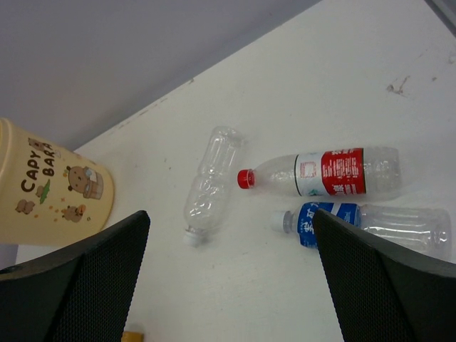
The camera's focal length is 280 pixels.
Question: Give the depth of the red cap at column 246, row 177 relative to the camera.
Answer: ~0.445 m

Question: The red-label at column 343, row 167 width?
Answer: ~0.051 m

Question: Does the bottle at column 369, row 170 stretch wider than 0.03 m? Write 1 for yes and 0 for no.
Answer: 1

